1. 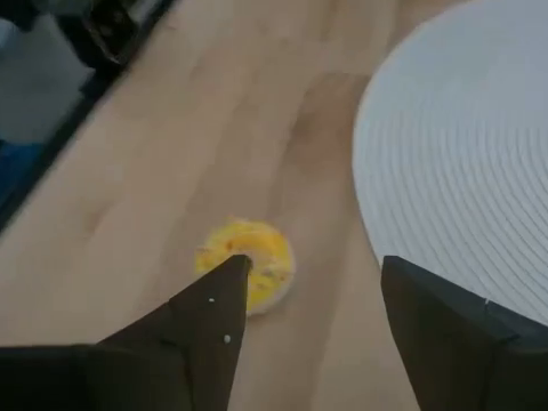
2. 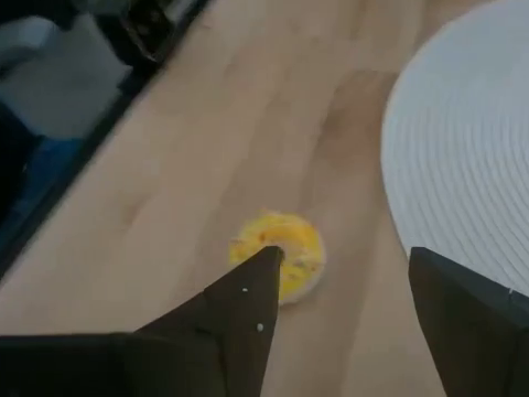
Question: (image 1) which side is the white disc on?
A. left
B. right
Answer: B. right

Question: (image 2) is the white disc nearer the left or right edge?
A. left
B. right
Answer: B. right

